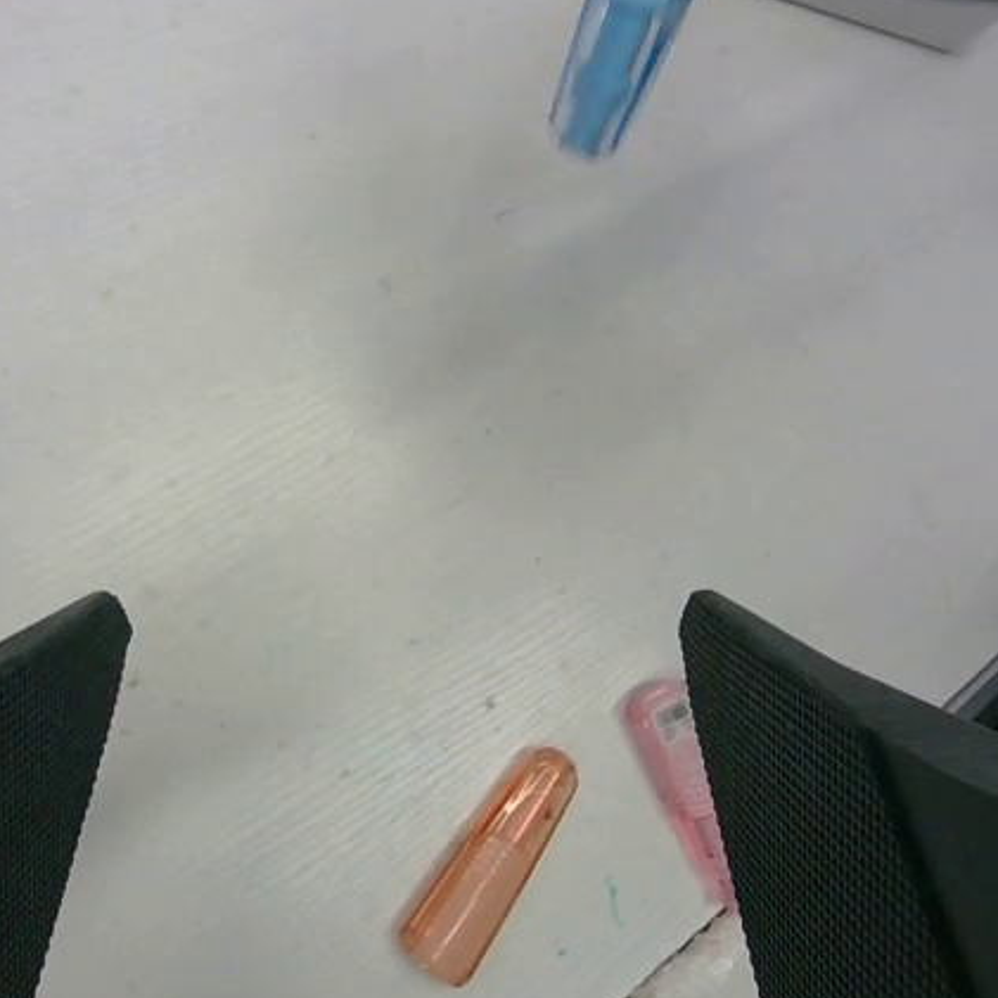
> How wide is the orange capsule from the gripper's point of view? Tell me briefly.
Probably around 2.5 centimeters.
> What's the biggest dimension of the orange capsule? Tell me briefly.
Maybe 8.3 centimeters.
